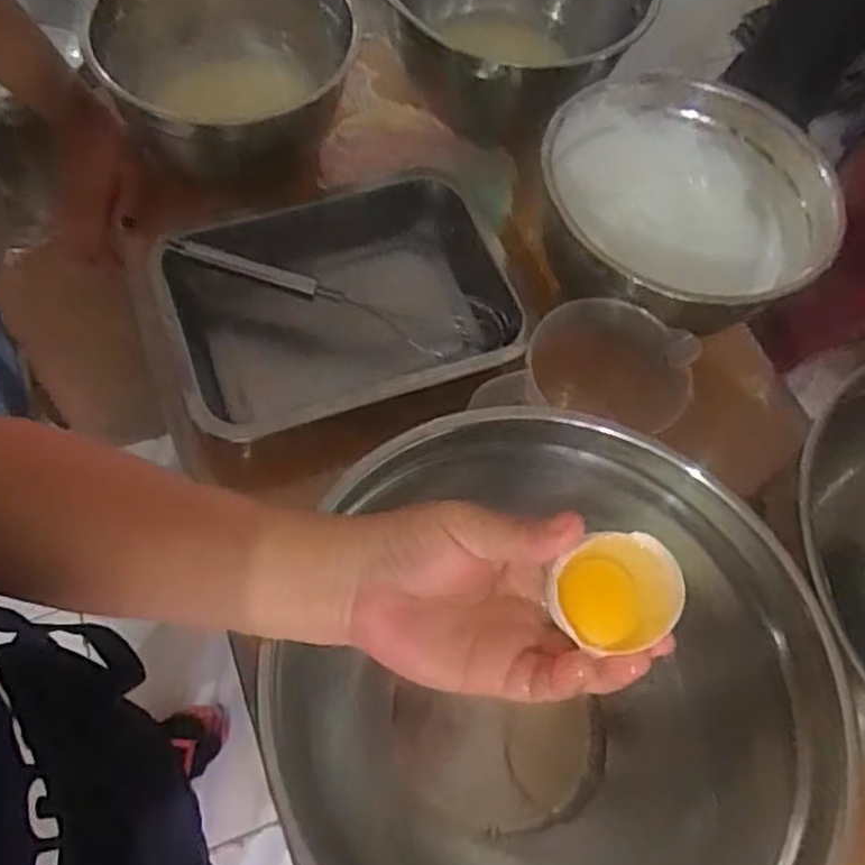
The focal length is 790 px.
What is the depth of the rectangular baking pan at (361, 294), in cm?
62.8
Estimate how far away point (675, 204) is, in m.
0.547
